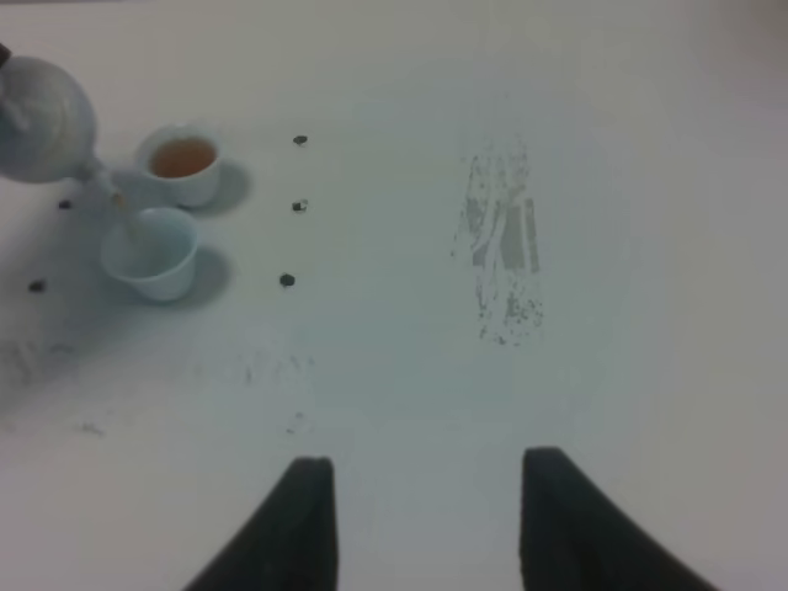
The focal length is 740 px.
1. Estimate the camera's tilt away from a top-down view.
39°.
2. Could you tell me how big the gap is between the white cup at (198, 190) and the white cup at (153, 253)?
27 millimetres.
